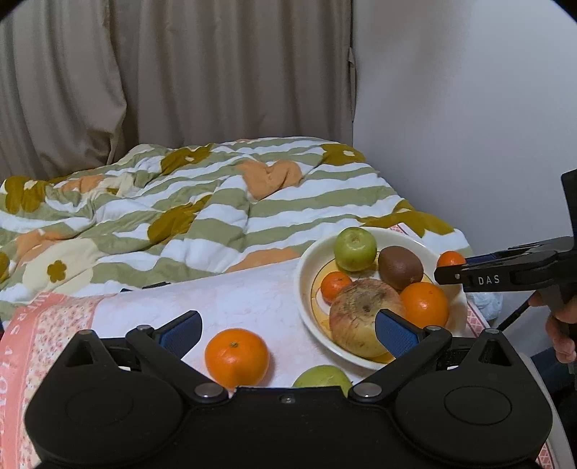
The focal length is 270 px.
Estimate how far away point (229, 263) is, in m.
0.597
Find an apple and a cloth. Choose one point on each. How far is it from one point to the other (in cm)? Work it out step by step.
Apple: pixel (355, 245), depth ≈ 30.3 cm
Cloth: pixel (157, 215), depth ≈ 72.1 cm
Gap in the image plane ≈ 47.1 cm
Depth gap = 72.1 - 30.3 = 41.8 cm
Total distance = √(gap in the image plane² + depth gap²) = √(47.1² + 41.8²) = 63.0 cm
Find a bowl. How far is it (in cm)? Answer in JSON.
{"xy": [317, 261], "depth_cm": 32.3}
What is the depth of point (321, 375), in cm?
19.4
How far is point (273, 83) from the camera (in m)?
1.126
